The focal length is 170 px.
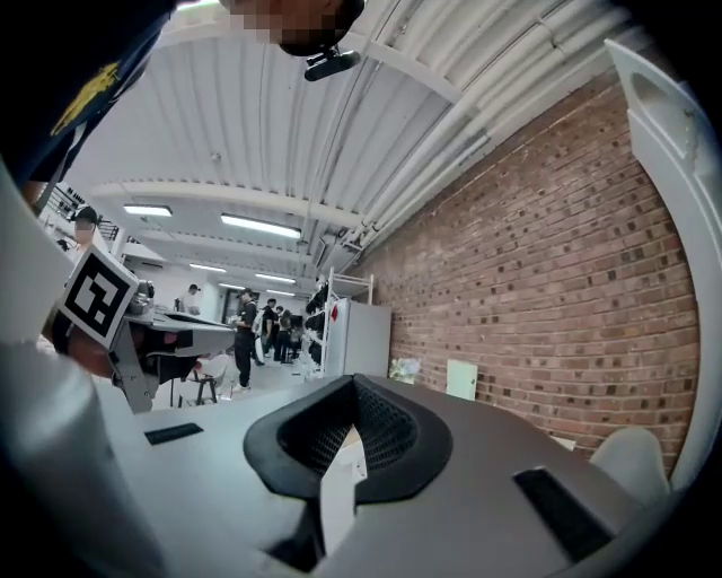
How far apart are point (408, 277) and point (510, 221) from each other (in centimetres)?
103.5

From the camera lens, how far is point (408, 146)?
1.260 metres

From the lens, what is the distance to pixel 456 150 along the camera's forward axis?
95.9 centimetres

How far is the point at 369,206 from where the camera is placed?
2.177m

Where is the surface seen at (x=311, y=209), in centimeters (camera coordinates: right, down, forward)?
(-64.5, -107.8, 212.0)

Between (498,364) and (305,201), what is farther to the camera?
(305,201)

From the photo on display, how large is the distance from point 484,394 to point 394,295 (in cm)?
130.0

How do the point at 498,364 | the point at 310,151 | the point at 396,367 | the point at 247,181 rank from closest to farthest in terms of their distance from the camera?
the point at 498,364
the point at 396,367
the point at 310,151
the point at 247,181

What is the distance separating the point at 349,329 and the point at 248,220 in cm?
203.0

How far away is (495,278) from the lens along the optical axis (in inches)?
33.54

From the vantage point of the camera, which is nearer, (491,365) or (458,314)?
(491,365)

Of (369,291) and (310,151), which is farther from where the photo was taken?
(369,291)

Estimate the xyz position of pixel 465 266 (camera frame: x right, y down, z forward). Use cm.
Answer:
(73.4, -15.8, 107.1)

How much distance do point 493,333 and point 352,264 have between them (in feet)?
9.370

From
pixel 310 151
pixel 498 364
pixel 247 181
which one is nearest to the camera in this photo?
pixel 498 364

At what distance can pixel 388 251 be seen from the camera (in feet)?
7.177

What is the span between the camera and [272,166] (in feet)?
5.018

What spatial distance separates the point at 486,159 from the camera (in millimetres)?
897

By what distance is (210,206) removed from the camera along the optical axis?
211.2 cm

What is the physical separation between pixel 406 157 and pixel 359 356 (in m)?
1.976

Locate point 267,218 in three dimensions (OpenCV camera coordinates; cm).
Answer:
(-154.3, -119.4, 253.5)

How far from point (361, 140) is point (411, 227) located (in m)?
1.007

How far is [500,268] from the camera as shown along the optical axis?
0.827 meters
